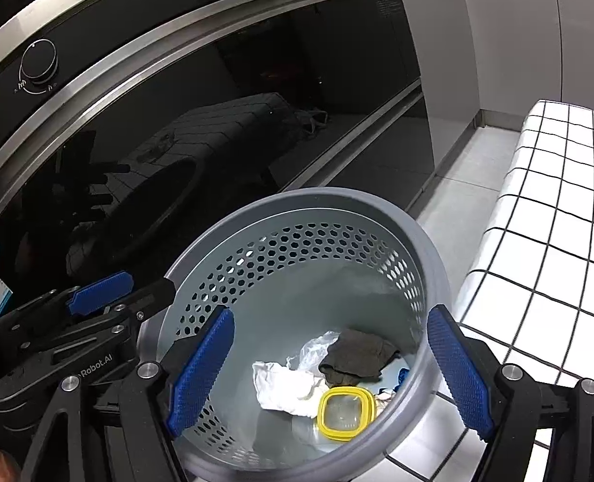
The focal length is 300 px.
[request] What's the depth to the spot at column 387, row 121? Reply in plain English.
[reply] The range from the camera to the spot at column 387, row 121 is 57.6 cm.
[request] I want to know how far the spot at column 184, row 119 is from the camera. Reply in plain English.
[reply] The spot at column 184, row 119 appears at a camera distance of 31.9 cm.
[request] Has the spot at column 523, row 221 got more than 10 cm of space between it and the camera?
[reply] yes
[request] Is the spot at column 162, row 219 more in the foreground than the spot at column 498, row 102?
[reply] yes
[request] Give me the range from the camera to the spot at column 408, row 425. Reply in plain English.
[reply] The spot at column 408, row 425 sits 12.8 cm from the camera.
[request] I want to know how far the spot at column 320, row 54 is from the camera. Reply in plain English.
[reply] From the viewpoint of this photo, the spot at column 320, row 54 is 40.8 cm away.
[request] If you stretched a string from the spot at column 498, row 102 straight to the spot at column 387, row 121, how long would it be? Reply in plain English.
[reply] Taking depth into account, the spot at column 498, row 102 and the spot at column 387, row 121 are 72.8 cm apart.
